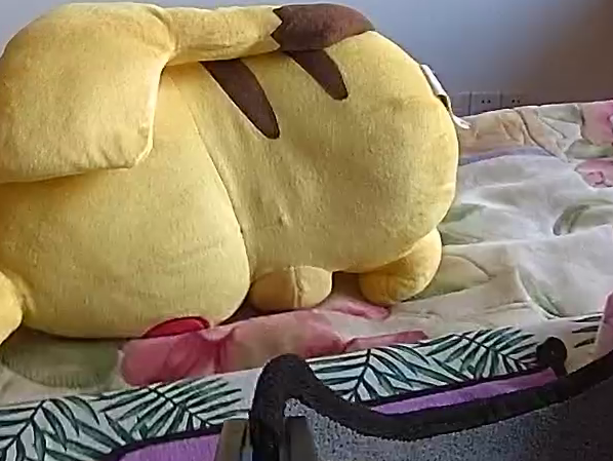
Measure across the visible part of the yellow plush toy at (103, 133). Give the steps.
Actual size ≈ 22.4 cm
Opposite edges: (73, 6), (149, 327)
Apparent size = √((149 - 73)² + (327 - 6)²) = 330 px
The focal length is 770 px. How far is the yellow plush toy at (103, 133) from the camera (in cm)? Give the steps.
Distance = focal length · actual size / apparent size = 770 · 22.4 / 330 = 52.3 cm
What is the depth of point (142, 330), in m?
0.51
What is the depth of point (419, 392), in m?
0.43
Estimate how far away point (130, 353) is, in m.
0.50
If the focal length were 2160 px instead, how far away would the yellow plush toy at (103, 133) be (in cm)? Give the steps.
Distance = focal length · actual size / apparent size = 2160 · 22.4 / 330 = 146.6 cm
